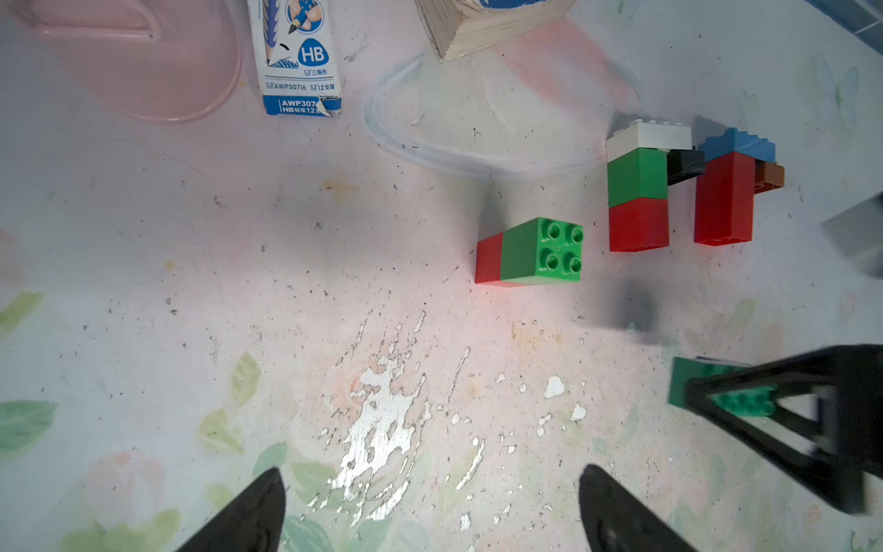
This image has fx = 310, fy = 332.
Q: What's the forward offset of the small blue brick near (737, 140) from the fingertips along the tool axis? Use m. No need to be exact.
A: Roughly 0.26 m.
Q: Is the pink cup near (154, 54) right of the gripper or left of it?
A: Left, that's it.
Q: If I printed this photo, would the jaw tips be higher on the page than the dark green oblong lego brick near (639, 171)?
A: No.
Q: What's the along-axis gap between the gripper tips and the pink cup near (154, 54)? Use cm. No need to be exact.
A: Around 11 cm to go.
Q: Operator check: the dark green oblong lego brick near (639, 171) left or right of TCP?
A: Should be right.
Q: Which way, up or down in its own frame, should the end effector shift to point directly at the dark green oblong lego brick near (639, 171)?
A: Go up.
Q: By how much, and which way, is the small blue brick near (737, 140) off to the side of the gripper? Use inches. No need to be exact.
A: 12 in right or so.
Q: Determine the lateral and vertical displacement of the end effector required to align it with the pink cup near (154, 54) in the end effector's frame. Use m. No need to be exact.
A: It's 0.12 m left and 0.12 m up.
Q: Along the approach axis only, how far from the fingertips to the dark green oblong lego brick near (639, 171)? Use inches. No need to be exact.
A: 8 in.
